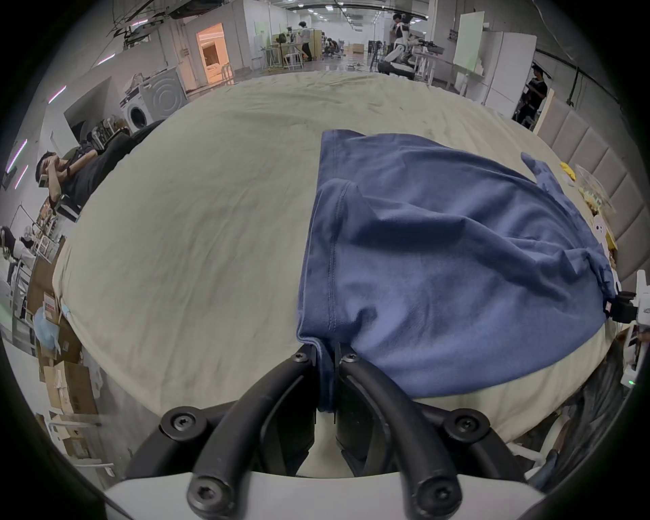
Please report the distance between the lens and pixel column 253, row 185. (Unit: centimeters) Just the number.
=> 18.7
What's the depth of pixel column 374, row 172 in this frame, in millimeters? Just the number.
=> 183
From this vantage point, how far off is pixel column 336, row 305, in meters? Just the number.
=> 0.122
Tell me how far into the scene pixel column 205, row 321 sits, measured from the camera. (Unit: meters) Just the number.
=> 0.122
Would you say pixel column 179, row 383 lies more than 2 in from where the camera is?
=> yes
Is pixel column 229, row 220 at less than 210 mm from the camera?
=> yes
